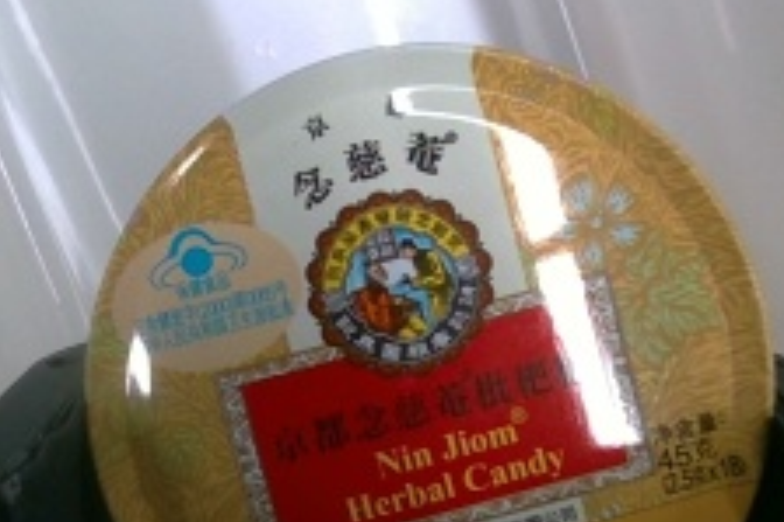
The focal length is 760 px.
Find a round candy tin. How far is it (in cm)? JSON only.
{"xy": [432, 369], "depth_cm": 7.1}
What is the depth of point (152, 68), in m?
0.192
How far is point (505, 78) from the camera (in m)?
0.069
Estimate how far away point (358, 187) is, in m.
0.070
